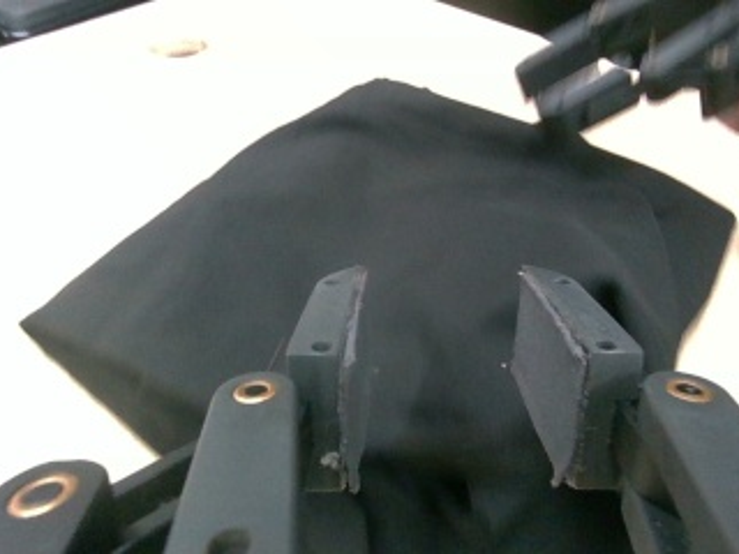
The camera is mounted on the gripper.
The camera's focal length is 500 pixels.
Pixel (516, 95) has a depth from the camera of 16.0 inches.
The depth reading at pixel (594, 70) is 9.7 inches.
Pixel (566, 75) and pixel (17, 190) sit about 12.2 inches from each other.
